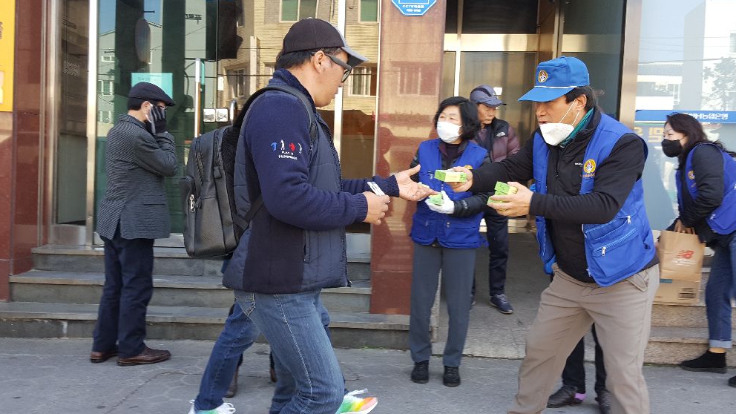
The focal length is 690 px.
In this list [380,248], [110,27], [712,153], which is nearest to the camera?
[712,153]

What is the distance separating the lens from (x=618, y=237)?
10.6 feet

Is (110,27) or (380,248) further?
(110,27)

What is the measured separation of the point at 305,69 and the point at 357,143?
157 inches

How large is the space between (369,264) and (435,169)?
1923 millimetres

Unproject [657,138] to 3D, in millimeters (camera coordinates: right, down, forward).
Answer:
(2730, -647, 6466)

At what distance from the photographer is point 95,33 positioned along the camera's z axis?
22.5ft

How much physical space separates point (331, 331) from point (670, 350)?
104 inches

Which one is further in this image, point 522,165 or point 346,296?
point 346,296

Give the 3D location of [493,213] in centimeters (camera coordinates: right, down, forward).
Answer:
(106, 5, 582)

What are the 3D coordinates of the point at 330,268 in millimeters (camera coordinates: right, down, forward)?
(-149, 246, 2740)

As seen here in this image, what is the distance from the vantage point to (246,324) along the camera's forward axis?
379 centimetres

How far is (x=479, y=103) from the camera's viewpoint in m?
5.79

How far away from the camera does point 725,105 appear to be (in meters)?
6.35

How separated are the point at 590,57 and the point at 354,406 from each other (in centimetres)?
555

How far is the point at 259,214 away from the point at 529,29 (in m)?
8.72

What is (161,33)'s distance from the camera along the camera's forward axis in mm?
6923

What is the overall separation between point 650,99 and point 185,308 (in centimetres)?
465

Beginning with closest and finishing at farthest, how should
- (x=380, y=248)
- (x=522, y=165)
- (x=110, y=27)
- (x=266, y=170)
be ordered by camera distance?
(x=266, y=170) → (x=522, y=165) → (x=380, y=248) → (x=110, y=27)

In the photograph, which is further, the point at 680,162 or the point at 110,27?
the point at 110,27

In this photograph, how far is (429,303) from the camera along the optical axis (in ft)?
15.6

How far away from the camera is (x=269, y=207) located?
2539 millimetres

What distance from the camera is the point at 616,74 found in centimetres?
664
